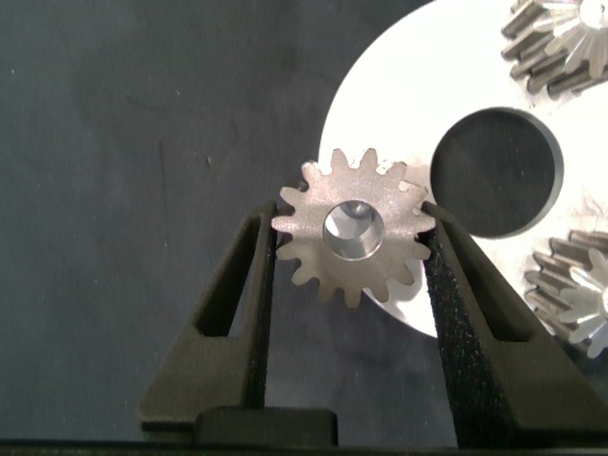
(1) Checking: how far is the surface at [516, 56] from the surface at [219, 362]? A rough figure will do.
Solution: 16 centimeters
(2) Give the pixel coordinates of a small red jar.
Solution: This photo doesn't show any small red jar.
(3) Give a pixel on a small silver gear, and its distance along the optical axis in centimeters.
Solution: [354, 269], 11 centimeters
